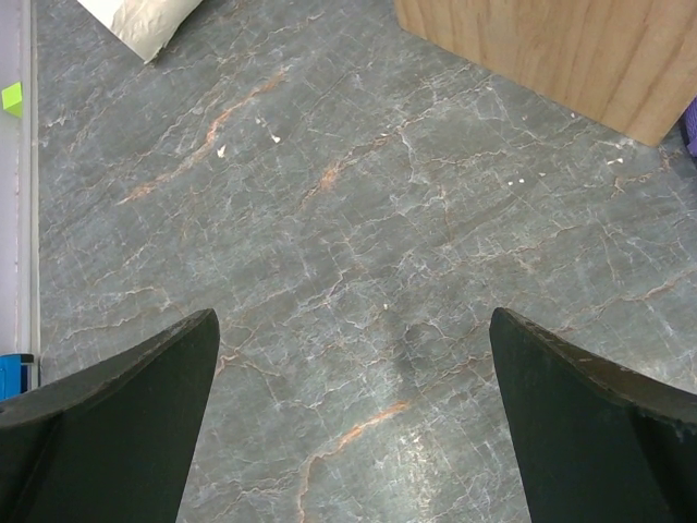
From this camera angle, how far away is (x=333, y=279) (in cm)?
33.0

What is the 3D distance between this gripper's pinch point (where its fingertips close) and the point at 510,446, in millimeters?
182

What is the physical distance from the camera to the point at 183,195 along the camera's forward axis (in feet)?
1.252

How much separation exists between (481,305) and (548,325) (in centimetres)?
4.1

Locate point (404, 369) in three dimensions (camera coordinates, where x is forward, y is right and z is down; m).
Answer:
(0.303, 0.036, 0.070)

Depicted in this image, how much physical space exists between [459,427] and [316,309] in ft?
0.396

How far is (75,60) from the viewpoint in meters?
0.450

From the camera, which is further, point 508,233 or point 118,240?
point 118,240

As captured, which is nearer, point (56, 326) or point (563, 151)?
point (563, 151)

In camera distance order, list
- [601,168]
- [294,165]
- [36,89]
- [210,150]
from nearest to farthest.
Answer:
[601,168], [294,165], [210,150], [36,89]

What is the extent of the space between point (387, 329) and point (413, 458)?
0.266 feet

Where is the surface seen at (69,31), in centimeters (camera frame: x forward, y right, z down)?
(46.2, -27.1, -22.4)

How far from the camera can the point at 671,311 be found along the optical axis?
26.6 cm

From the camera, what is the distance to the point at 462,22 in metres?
0.301

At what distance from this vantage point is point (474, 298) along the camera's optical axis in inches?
11.81

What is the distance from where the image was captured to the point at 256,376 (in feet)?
1.086

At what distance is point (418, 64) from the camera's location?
0.347 meters

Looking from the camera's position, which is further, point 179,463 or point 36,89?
point 36,89

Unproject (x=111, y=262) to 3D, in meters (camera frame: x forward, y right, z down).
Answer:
(0.388, -0.193, 0.001)

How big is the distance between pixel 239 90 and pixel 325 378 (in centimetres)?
24.1

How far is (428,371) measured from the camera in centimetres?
29.9

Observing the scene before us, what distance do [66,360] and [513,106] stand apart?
1.280 ft

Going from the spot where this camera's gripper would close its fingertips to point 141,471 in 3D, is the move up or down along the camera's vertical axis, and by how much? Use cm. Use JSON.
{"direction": "down", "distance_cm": 2.3}

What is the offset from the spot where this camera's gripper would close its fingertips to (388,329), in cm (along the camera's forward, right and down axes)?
(16.2, 2.5, 2.6)

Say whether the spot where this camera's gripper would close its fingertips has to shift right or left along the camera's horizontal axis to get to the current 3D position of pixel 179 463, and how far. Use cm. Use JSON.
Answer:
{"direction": "left", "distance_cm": 4.3}

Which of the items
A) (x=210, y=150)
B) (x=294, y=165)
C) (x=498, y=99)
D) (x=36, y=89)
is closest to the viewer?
(x=498, y=99)

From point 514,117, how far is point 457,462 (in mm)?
228
